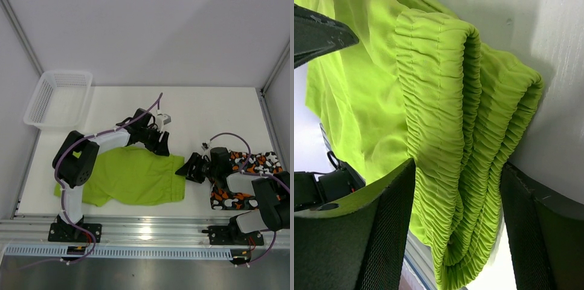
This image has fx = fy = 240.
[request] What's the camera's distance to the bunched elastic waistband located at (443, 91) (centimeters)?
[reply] It's about 12.2 centimeters away.
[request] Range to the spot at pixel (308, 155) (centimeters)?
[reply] Depth: 75.6 centimeters.
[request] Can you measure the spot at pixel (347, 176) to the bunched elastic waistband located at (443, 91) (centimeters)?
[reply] About 49.4 centimeters apart.
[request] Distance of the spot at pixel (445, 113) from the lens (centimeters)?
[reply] Depth: 12.7 centimeters.
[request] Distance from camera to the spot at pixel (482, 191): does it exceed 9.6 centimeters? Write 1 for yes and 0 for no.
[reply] 1
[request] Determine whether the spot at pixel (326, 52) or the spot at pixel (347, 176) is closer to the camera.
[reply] The spot at pixel (326, 52) is nearer the lens.
